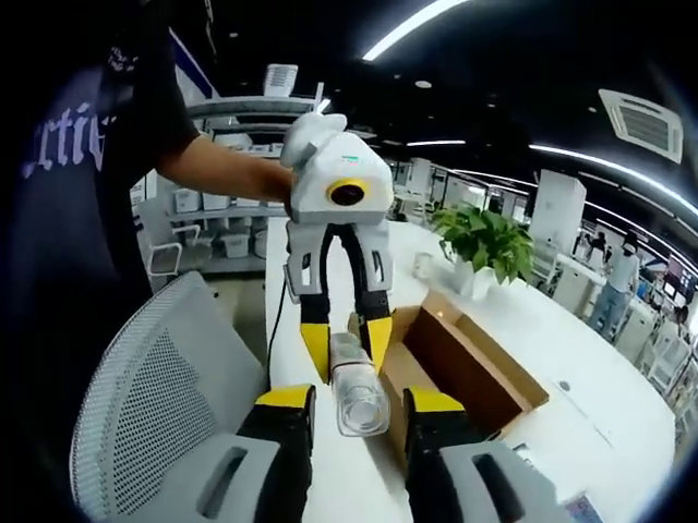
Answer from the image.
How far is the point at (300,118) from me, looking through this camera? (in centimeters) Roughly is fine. About 13 centimeters.
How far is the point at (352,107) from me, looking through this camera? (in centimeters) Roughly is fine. About 377 centimeters.
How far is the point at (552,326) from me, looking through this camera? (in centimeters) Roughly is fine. About 61 centimeters.
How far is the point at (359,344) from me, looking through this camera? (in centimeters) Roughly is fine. About 17 centimeters.
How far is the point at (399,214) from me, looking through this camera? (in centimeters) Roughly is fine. About 585 centimeters.
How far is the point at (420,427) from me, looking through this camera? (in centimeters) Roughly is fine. About 7 centimeters.
